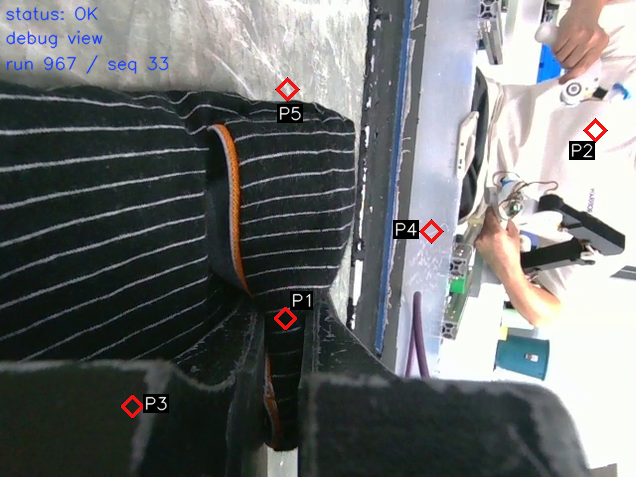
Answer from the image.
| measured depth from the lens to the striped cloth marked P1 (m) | 0.11 |
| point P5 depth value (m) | 0.17 |
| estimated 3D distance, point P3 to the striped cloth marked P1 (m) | 0.07 |
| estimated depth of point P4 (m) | 0.50 |
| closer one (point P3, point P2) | point P3 |
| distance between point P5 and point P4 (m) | 0.37 |
